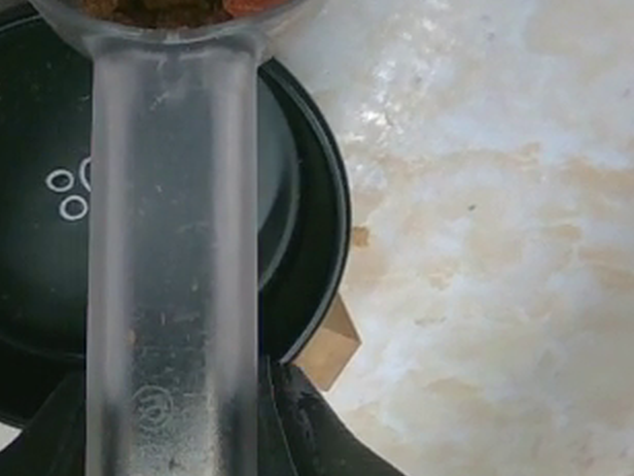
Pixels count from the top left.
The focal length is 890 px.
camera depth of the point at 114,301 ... 121 millimeters.
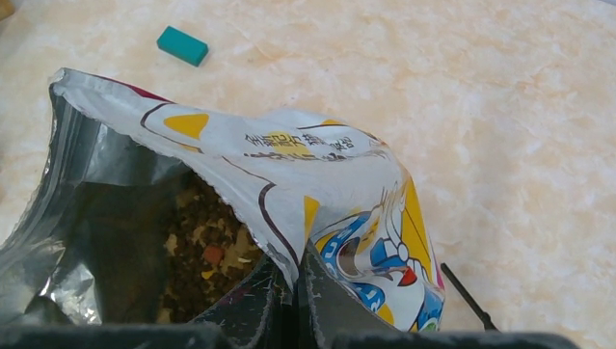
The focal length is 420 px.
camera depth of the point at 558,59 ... 530 millimeters.
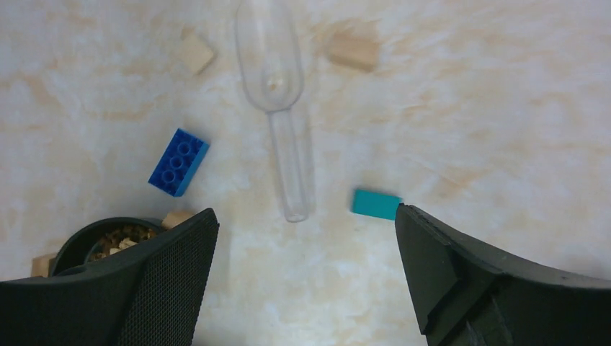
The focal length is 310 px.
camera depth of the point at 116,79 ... 344 millimeters.
